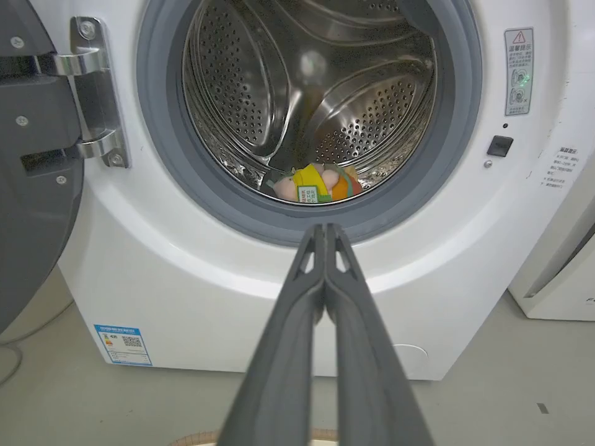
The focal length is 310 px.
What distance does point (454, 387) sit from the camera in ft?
1.88

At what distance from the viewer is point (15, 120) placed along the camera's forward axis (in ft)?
0.81

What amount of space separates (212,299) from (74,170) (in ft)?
0.75

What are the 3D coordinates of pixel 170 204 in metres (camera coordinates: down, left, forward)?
(-0.022, 0.150, 0.378)

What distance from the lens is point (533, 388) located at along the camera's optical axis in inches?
22.73

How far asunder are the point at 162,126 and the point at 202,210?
10.6 cm

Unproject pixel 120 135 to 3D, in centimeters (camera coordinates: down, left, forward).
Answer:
(-9.0, 18.0, 32.5)

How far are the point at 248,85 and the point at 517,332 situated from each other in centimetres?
85.6

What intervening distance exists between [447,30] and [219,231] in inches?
12.97

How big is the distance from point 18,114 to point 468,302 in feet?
1.76

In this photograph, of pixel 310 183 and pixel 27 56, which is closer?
pixel 27 56

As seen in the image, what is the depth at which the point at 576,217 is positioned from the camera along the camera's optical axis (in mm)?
578

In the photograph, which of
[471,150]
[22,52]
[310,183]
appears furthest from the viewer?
[310,183]

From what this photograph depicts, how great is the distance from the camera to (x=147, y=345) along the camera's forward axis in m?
0.51

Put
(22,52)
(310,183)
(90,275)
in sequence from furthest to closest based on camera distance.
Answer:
1. (310,183)
2. (90,275)
3. (22,52)

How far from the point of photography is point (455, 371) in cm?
60.1

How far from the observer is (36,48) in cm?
23.5

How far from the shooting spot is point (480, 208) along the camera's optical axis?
350 millimetres

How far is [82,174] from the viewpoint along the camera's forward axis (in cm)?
32.1

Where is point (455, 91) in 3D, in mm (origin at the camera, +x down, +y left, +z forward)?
(-130, -155, 279)

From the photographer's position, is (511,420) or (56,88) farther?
(511,420)

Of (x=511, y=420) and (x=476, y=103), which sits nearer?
(x=476, y=103)

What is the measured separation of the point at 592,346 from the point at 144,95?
104.2 cm
